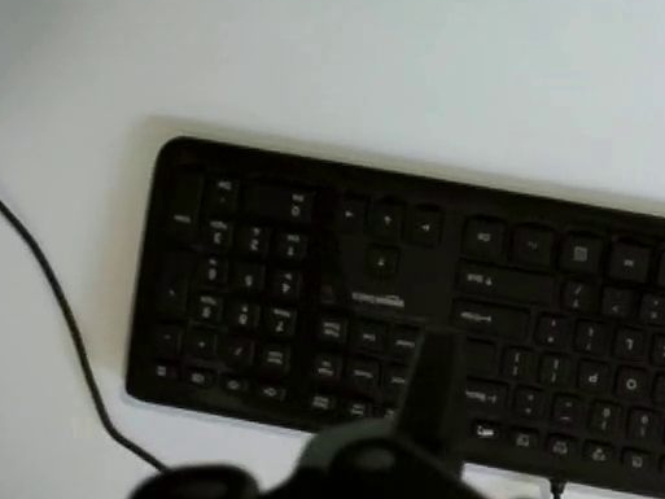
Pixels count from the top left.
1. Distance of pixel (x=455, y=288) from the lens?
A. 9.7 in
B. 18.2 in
B.
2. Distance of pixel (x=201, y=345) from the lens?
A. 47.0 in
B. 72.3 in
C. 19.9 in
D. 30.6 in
C.
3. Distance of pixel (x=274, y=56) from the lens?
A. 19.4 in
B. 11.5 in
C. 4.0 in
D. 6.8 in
A.
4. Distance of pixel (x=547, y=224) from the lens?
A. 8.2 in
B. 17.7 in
B.
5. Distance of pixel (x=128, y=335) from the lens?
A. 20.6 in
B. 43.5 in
A.
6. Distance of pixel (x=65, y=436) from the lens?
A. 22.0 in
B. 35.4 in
A.
